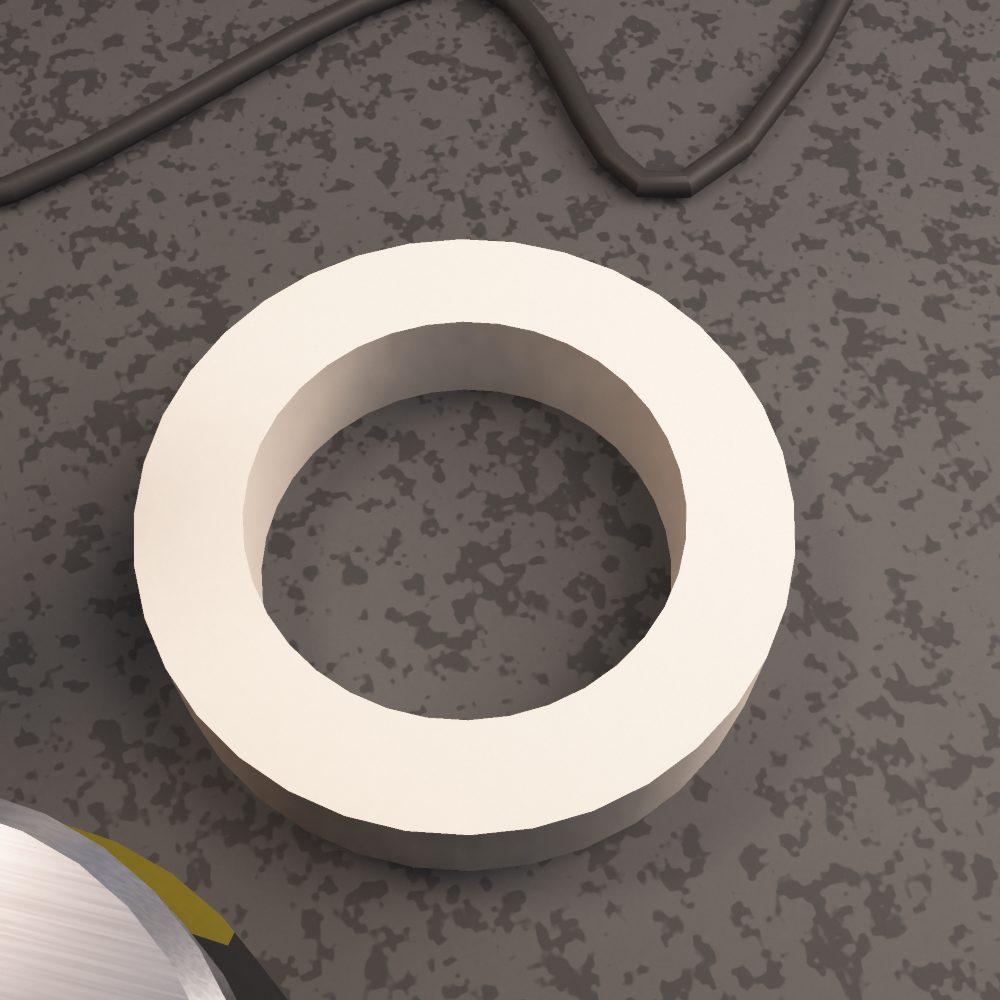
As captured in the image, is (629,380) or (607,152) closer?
(629,380)

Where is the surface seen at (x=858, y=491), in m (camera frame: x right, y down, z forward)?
(0.068, -0.002, 0.287)

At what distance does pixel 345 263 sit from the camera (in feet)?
0.920

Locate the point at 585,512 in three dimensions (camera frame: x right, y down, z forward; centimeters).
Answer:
(1.6, 0.2, 28.4)

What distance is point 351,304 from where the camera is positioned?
0.276 meters

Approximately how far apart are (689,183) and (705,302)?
0.027 m

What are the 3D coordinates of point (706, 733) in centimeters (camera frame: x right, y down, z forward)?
(3.3, 3.7, 24.0)

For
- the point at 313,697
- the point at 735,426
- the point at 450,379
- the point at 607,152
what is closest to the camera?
the point at 313,697

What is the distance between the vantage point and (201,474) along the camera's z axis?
0.854 ft

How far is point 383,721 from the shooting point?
0.788ft

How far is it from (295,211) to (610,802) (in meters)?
0.148

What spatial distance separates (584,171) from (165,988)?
9.63 inches

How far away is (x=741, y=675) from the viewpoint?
24.4 centimetres

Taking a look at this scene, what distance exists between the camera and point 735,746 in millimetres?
264

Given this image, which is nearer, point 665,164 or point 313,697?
point 313,697

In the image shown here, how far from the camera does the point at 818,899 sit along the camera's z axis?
0.252 metres

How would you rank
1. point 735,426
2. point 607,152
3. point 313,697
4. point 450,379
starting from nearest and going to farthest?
point 313,697 < point 735,426 < point 450,379 < point 607,152

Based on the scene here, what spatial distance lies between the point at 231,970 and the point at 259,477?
0.504 ft

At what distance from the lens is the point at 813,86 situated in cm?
33.2

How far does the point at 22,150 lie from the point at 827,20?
0.178m

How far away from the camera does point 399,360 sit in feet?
0.926

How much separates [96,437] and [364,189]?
0.078 meters
